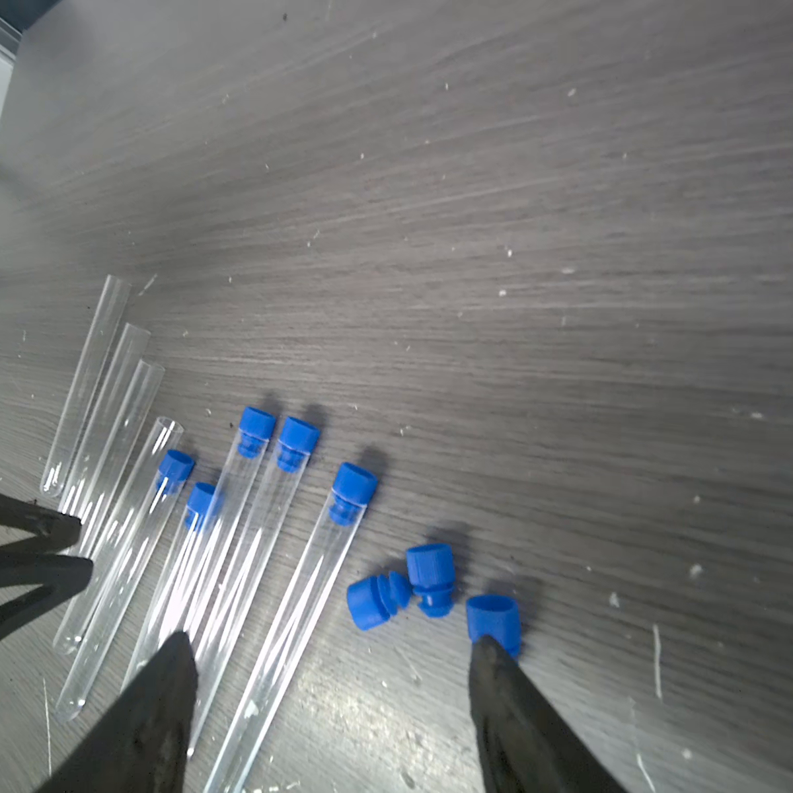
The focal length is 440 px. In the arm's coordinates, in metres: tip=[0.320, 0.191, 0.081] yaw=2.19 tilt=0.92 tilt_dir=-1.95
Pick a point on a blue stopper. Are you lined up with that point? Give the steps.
Blue stopper: pixel (493, 609)
Where the gripper would land if lowered vertically: (460, 612)
Offset right in the image: about 0.013 m
Offset up in the image: about 0.002 m
Image right, in the arm's axes = (cos(yaw), sin(yaw)) = (cos(2.19), sin(2.19)) = (-0.580, 0.814)
Image up, in the arm's axes = (-sin(yaw), cos(yaw)) = (-0.814, -0.580)
Move = offset right * image right + offset up * image up = 0.013 * (-0.580, 0.814) + 0.002 * (-0.814, -0.580) = (-0.009, 0.009) m
Goal = tip + move = (0.320, 0.191) + (-0.009, 0.009) = (0.311, 0.200) m
Length of the move = sqrt((-0.009)^2 + 0.009^2) = 0.013 m
Lined up (within 0.02 m)? 0.013 < 0.02, so yes
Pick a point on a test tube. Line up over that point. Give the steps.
Test tube: pixel (334, 530)
Where the gripper would land if lowered vertically: (460, 612)
Offset right in the image: about -0.055 m
Offset up in the image: about 0.024 m
Image right, in the arm's axes = (cos(yaw), sin(yaw)) = (cos(2.19), sin(2.19)) = (-0.580, 0.814)
Image up, in the arm's axes = (-sin(yaw), cos(yaw)) = (-0.814, -0.580)
Move = offset right * image right + offset up * image up = -0.055 * (-0.580, 0.814) + 0.024 * (-0.814, -0.580) = (0.012, -0.059) m
Goal = tip + move = (0.320, 0.191) + (0.012, -0.059) = (0.332, 0.132) m
Length of the move = sqrt(0.012^2 + (-0.059)^2) = 0.060 m
Lined up to begin with (within 0.02 m)? 0.060 >= 0.02, so no
